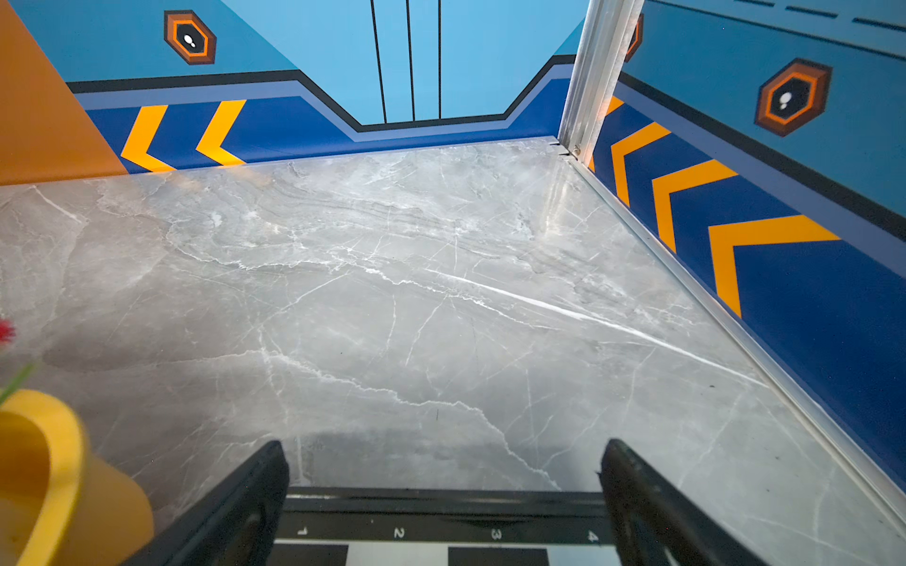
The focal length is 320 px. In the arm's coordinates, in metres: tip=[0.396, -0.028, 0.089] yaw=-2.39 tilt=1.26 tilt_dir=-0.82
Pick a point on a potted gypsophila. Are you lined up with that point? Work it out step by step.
Potted gypsophila: pixel (73, 508)
Where the gripper would land if it went straight down: (444, 496)
Gap right in the image ≈ -0.108 m
Gap up in the image ≈ -0.011 m
Image right, in the arm's axes = (cos(yaw), sin(yaw)) = (cos(-2.39), sin(-2.39)) = (-0.731, -0.683)
Image up, in the arm's axes = (-sin(yaw), cos(yaw)) = (0.683, -0.731)
Move = gap right × image right + gap up × image up = -0.108 × (-0.731, -0.683) + (-0.011) × (0.683, -0.731) = (0.071, 0.082) m
Goal = tip + move = (0.396, -0.028) + (0.071, 0.082) = (0.467, 0.054) m
Distance to move = √(0.071² + 0.082²) = 0.108 m
Lined up (within 0.02 m)? 0.108 ≥ 0.02, so no
